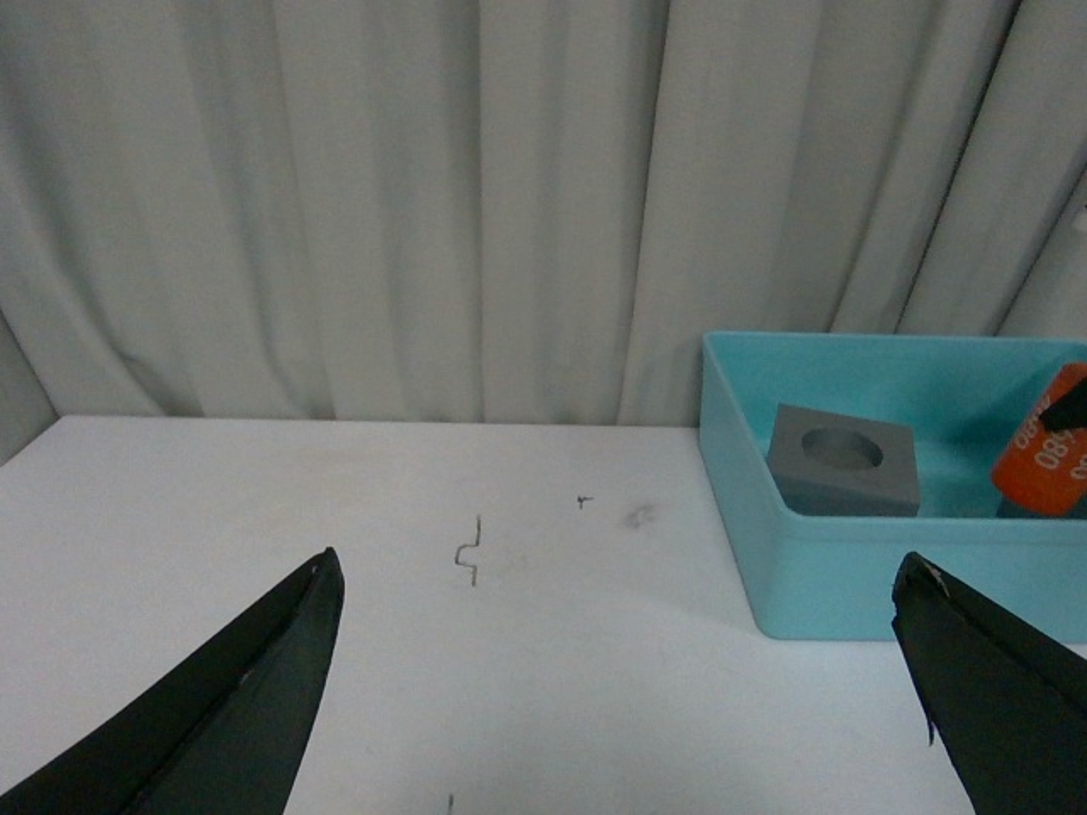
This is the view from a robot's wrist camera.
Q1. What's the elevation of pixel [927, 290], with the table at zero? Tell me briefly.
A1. It's 137 millimetres up.

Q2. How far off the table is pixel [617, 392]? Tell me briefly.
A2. It's 35 millimetres up.

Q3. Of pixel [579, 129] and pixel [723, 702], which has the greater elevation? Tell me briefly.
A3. Pixel [579, 129] is higher.

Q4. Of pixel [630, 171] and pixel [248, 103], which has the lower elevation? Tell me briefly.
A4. Pixel [630, 171] is lower.

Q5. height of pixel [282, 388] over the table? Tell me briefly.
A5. It's 35 millimetres up.

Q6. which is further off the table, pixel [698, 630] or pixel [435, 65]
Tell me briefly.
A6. Pixel [435, 65] is higher.

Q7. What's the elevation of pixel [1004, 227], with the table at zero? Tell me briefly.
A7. It's 190 millimetres up.

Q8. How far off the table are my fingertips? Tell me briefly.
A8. I'd estimate 258 millimetres.

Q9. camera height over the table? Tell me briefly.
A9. The camera is at 329 millimetres.

